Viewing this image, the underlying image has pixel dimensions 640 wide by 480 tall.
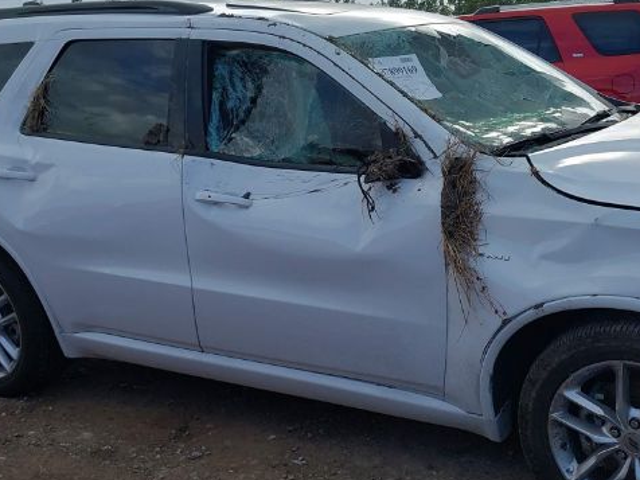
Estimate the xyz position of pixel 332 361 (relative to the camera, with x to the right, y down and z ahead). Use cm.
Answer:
(5, 45, 347)

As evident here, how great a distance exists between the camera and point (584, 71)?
29.3 ft

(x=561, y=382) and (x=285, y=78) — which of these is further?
(x=285, y=78)

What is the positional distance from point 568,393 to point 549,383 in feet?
0.22

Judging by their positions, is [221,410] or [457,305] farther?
[221,410]

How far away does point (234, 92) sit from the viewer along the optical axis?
12.2 feet

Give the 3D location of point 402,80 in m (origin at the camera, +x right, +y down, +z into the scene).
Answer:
(0.31, -0.60, 3.44)

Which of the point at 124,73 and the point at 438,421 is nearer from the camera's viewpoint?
the point at 438,421

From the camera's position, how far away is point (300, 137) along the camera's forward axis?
350 centimetres

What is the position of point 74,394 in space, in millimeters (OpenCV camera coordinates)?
(-1217, 771, 4762)

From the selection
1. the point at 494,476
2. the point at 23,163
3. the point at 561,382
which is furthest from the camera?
the point at 23,163

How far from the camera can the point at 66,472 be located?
3.91 meters

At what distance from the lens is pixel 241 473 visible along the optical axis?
3744mm

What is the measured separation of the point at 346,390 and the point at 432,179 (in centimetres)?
89

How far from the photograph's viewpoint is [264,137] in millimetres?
3594

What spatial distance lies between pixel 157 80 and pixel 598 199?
6.45 feet

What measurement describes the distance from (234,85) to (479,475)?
181cm

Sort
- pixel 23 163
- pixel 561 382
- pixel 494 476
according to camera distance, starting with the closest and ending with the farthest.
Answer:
pixel 561 382 → pixel 494 476 → pixel 23 163

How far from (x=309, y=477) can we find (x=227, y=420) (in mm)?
715

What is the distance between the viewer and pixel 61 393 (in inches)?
188

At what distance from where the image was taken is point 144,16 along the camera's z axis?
404 cm

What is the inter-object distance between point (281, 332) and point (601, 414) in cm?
124

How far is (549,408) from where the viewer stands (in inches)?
118
